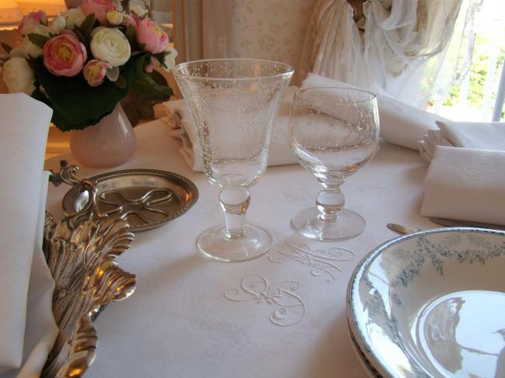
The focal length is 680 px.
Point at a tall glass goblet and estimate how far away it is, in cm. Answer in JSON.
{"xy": [234, 141], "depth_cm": 63.8}
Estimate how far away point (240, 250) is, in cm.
64.3
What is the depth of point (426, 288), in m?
0.576
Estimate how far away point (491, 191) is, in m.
0.677
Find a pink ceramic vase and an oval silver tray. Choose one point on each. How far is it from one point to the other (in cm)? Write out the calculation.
Pink ceramic vase: at (105, 141), depth ≈ 80.7 cm
Oval silver tray: at (138, 197), depth ≈ 73.4 cm
Difference in the image plane ≈ 8.3 cm
Depth difference = 80.7 - 73.4 = 7.3 cm
Straight-line distance = √(difference in the image plane² + depth difference²) = √(8.3² + 7.3²) = 11.1 cm
